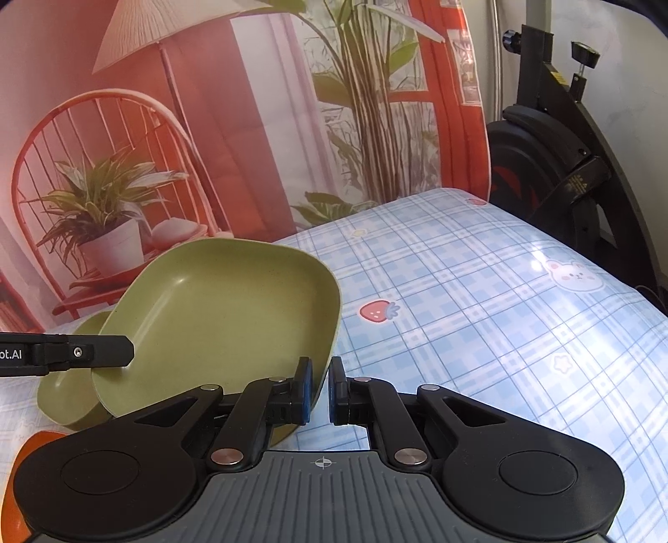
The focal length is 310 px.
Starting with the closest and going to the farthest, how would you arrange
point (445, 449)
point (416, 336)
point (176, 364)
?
point (445, 449) → point (176, 364) → point (416, 336)

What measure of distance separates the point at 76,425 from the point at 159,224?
15.35 inches

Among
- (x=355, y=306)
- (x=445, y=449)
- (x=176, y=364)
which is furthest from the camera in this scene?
(x=355, y=306)

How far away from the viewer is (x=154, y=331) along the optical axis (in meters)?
0.18

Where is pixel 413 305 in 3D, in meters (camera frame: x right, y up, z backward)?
(0.074, -0.011, -0.239)

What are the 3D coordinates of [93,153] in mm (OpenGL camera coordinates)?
(-366, 226, -374)

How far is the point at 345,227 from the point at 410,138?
0.796 feet

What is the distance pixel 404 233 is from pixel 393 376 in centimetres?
17.7

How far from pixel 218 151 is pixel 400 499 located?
1.649 ft

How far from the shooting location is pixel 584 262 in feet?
0.75

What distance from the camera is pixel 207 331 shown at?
0.18m

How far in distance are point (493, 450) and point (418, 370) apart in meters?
0.14

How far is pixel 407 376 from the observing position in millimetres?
193

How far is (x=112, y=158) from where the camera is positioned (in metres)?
0.39

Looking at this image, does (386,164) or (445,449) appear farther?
(386,164)

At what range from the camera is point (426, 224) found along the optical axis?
1.066 ft

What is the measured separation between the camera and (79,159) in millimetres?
371

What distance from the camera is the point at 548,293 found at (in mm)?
205

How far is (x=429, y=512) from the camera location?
4.0 cm

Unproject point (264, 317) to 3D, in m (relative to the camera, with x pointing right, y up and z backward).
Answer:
(-0.031, -0.015, -0.179)

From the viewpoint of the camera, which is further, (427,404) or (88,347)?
(88,347)

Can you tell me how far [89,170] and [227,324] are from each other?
17.61 inches

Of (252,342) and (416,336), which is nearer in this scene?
(252,342)
